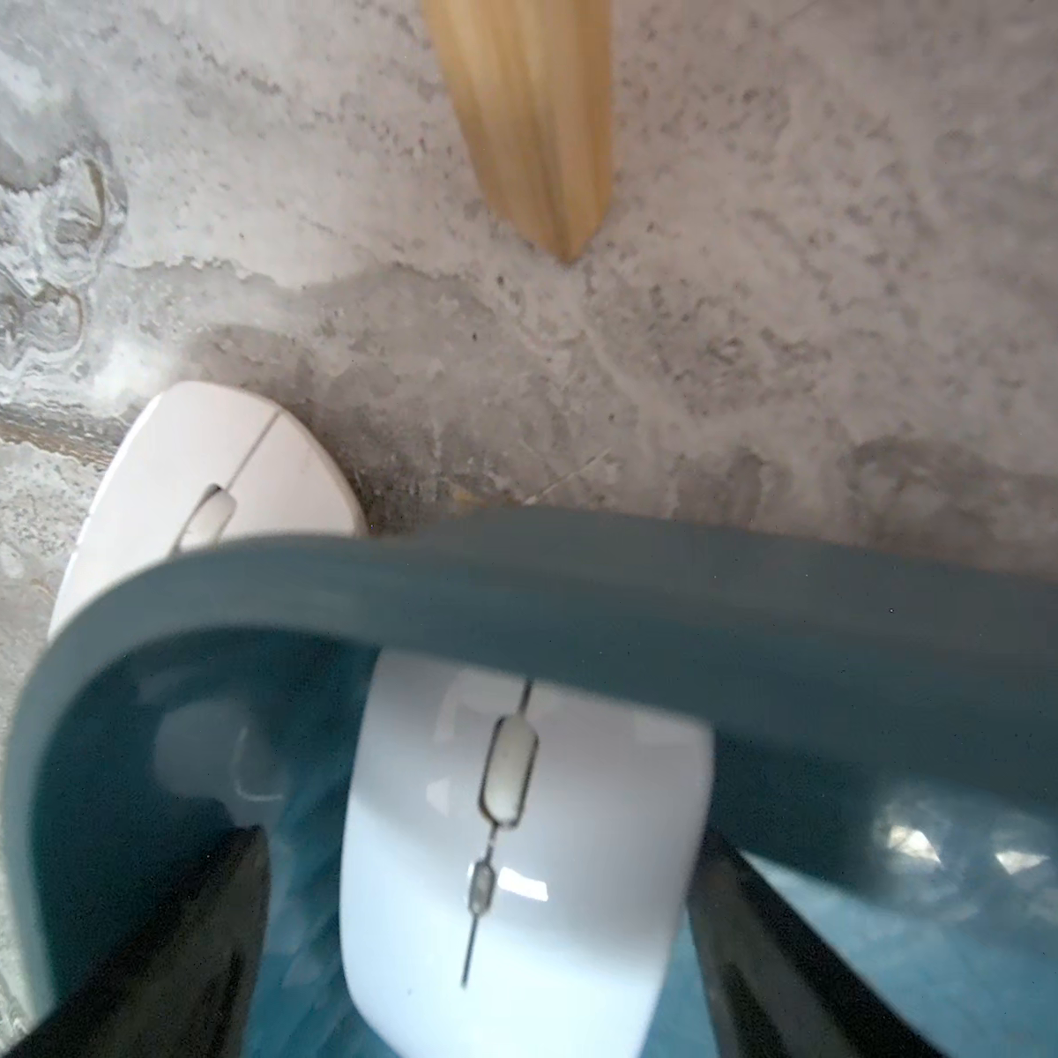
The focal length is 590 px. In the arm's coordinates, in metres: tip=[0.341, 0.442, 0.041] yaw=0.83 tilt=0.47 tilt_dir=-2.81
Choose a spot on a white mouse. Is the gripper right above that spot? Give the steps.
White mouse: at (531, 795)
Where the gripper would land: (483, 859)
Error right in the picture ~ 0.012 m
Error up in the picture ~ 0.024 m
Picture right, in the arm's axes = (cos(yaw), sin(yaw)) = (cos(0.83), sin(0.83)) = (0.675, 0.738)
Picture up, in the arm's axes = (-sin(yaw), cos(yaw)) = (-0.738, 0.675)
Move = error right * picture right + error up * picture up = 0.012 * (0.675, 0.738) + 0.024 * (-0.738, 0.675) = (-0.010, 0.025) m
Target = tip + move = (0.341, 0.442) + (-0.010, 0.025) = (0.331, 0.467) m
Length of the move = sqrt((-0.010)**2 + 0.025**2) = 0.027 m
Lined up (within 0.02 m)? 0.027 >= 0.02, so no
